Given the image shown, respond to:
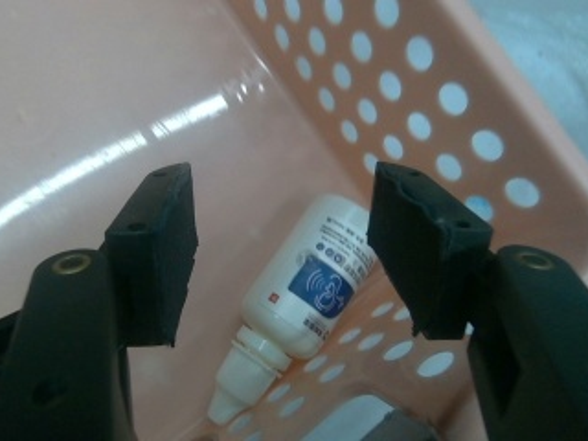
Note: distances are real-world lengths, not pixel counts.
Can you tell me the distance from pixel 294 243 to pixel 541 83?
15.9 centimetres

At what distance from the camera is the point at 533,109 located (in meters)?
0.10

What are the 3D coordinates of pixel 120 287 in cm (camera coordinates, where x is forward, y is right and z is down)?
(7.3, -3.3, 1.3)

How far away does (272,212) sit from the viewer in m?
0.16

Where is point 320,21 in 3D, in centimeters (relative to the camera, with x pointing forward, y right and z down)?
(13.1, 0.8, -6.5)

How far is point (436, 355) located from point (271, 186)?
0.09m

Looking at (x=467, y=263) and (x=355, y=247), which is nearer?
(x=467, y=263)

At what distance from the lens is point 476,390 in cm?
7.5

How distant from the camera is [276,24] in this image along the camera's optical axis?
150mm

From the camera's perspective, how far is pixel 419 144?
12.6 centimetres

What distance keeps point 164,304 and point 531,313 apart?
63 mm

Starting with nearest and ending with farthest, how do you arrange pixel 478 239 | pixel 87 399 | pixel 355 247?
pixel 87 399 < pixel 478 239 < pixel 355 247

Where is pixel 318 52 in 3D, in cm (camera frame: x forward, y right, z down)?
(14.0, 0.8, -5.9)

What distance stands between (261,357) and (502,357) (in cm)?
7.4

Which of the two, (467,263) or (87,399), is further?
(467,263)

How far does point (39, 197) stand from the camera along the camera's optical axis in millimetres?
139

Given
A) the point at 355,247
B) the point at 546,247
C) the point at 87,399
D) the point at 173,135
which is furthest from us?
the point at 173,135

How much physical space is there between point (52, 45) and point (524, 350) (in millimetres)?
182

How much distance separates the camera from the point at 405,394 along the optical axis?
0.306ft

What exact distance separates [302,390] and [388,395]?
3.4cm

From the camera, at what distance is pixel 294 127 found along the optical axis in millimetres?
168

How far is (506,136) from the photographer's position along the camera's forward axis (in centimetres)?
10.2

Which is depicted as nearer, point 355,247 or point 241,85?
point 355,247
